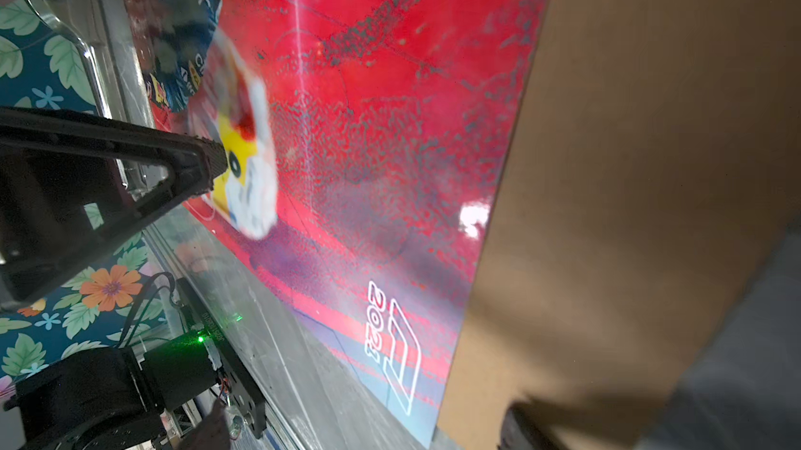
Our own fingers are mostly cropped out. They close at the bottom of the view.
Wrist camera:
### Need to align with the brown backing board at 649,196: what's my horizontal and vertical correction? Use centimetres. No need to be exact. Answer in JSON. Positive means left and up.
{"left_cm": -5, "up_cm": 7}

